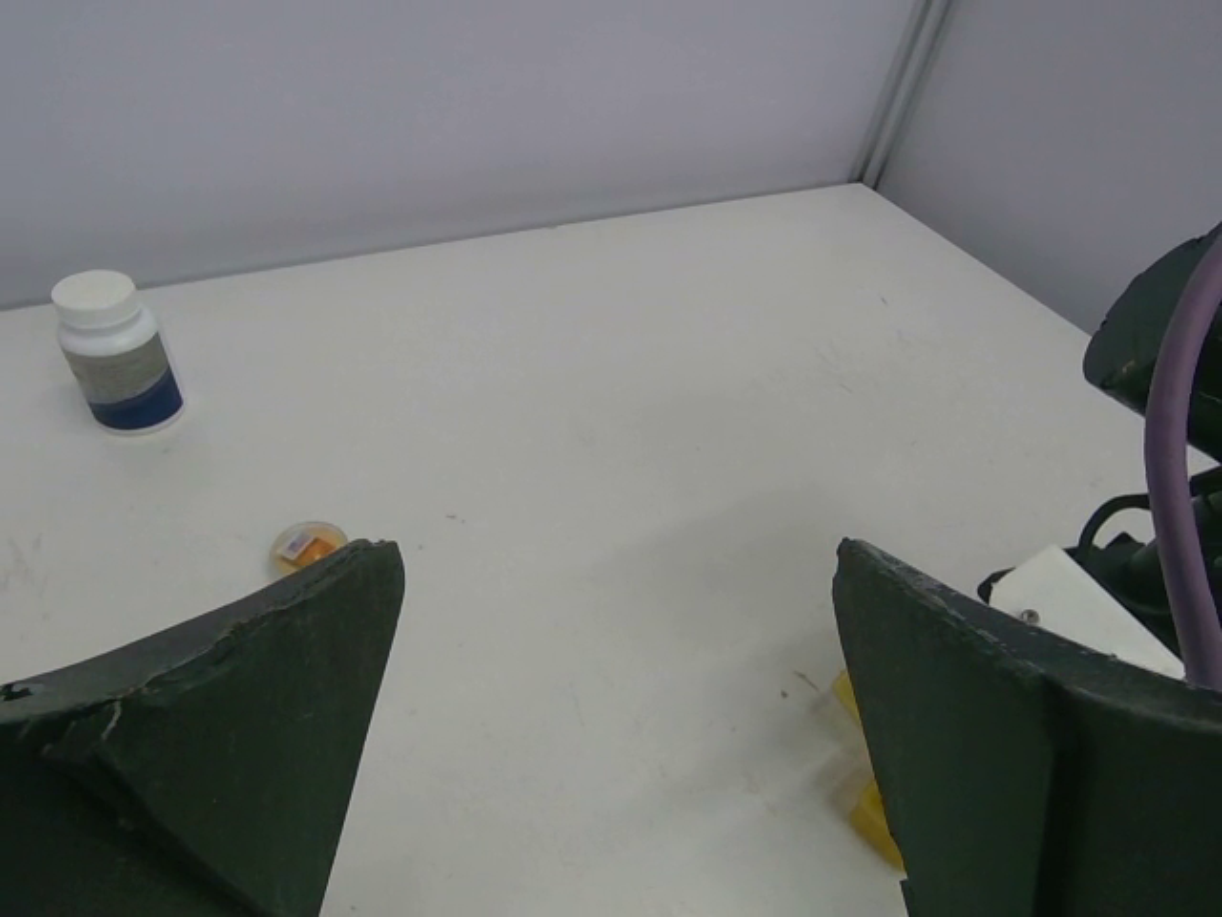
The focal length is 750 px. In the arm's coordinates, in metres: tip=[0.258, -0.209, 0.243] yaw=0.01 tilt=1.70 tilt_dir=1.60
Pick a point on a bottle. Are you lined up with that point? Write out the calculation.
Bottle: pixel (111, 344)
Where the gripper would land, going straight down: (529, 908)
Gap right in the image: about -0.254 m
Gap up in the image: about 0.237 m
Image right, in the arm's axes = (cos(yaw), sin(yaw)) = (cos(0.01), sin(0.01)) = (1.000, 0.010)
Image up, in the arm's axes = (-sin(yaw), cos(yaw)) = (-0.010, 1.000)
Move = gap right * image right + gap up * image up = -0.254 * (1.000, 0.010) + 0.237 * (-0.010, 1.000) = (-0.256, 0.234) m
New position = tip + move = (0.258, -0.209) + (-0.256, 0.234) = (0.002, 0.025) m
Length of the move = sqrt((-0.256)^2 + 0.234^2) = 0.347 m
Lined up (within 0.02 m)? 0.347 >= 0.02, so no
